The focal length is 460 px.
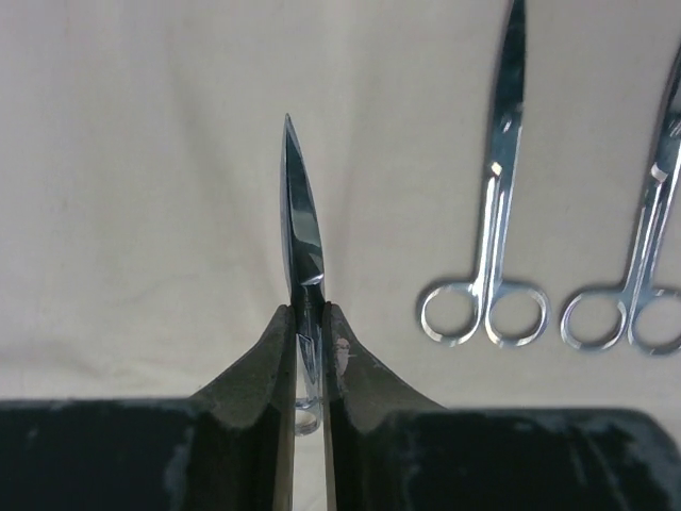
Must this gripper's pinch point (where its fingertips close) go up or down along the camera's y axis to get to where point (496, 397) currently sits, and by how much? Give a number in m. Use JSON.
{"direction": "down", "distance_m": 0.043}

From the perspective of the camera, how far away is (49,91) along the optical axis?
176 mm

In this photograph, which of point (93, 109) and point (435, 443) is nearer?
point (435, 443)

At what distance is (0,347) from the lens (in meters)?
0.214

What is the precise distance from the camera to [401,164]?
0.579 ft

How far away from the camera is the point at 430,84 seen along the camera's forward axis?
0.549 ft

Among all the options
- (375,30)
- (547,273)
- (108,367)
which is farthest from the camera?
(108,367)

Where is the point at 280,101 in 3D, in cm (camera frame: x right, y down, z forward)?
(-2.3, -5.8, 17.2)

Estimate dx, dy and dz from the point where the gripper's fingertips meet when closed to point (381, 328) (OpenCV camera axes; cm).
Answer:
(2.7, 1.2, 4.9)

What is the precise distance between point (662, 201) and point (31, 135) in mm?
248

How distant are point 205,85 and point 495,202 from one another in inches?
4.68

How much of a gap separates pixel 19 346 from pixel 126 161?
0.366 feet

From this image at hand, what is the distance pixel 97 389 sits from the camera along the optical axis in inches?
8.56

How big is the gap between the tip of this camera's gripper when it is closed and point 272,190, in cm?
5.9

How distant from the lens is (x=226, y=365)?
8.20 inches

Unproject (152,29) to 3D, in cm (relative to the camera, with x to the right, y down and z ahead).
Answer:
(-7.0, -8.4, 16.7)

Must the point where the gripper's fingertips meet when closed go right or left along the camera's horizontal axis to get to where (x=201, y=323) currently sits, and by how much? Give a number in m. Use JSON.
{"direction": "left", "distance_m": 0.052}

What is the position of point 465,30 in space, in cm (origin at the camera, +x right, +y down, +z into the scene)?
(4.3, -7.8, 16.1)

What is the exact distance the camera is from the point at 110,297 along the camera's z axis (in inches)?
7.94

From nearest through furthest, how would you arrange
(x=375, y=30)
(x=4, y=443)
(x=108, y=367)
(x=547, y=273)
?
(x=4, y=443), (x=375, y=30), (x=547, y=273), (x=108, y=367)

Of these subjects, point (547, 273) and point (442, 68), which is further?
point (547, 273)

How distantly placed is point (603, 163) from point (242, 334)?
15.9 centimetres

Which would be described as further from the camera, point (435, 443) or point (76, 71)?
point (76, 71)

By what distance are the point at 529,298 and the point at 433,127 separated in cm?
7.9

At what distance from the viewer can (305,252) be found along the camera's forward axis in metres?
0.143

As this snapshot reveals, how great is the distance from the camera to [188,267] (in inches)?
7.67
